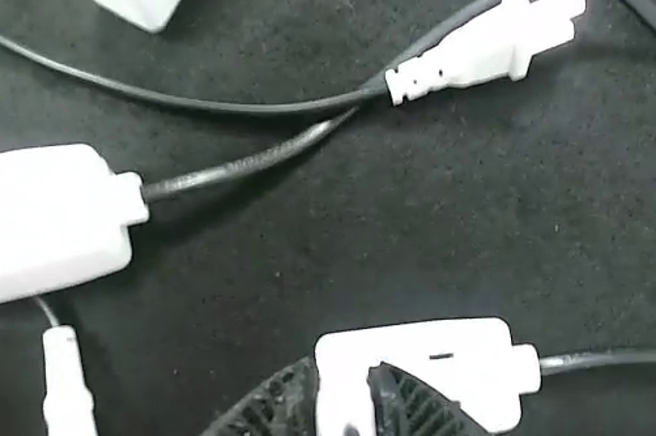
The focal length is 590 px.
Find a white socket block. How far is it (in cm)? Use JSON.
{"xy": [156, 22], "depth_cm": 15.4}
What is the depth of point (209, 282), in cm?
15.9
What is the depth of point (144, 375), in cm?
15.7
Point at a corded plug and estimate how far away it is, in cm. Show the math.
Position in the image: (58, 214)
Edge pixels: (39, 148), (69, 286)
Span in the image = √((69 - 39)² + (286 - 148)²) = 141 px
Actual span ≈ 3.3 cm
Depth = focal length × actual span / span in the image = 590 × 3.3 / 141 = 13.8 cm
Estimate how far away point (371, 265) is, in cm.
16.1
